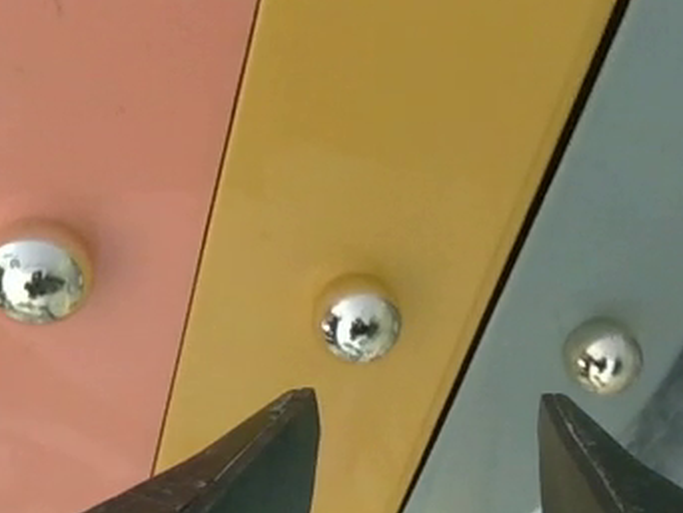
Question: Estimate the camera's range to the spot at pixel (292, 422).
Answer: Around 0.128 metres.

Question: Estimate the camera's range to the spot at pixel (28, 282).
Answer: Around 0.176 metres.

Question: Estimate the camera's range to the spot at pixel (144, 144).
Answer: Around 0.177 metres.

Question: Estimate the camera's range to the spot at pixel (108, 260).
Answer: Around 0.189 metres.

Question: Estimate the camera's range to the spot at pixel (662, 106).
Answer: Around 0.193 metres.

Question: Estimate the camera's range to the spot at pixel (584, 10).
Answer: Around 0.177 metres.

